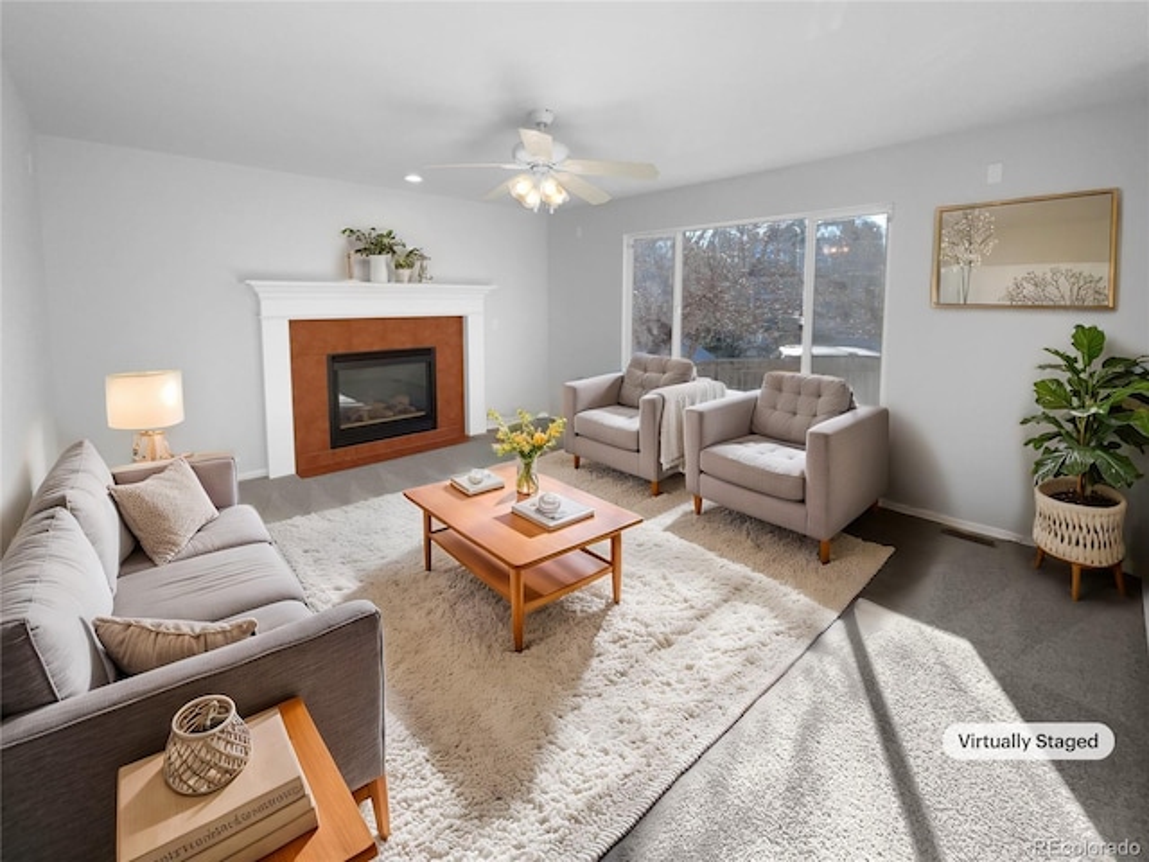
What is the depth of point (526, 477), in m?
3.111
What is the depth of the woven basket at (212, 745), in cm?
110.3
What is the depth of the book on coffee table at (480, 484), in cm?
319.3
